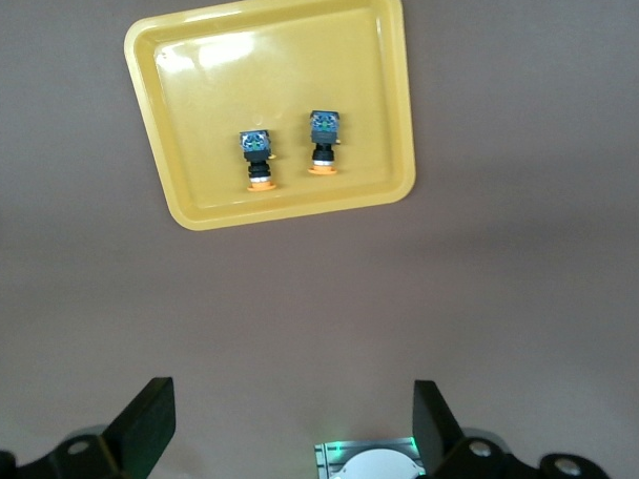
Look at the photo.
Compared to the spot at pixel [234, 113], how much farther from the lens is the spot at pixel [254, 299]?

9.0 cm

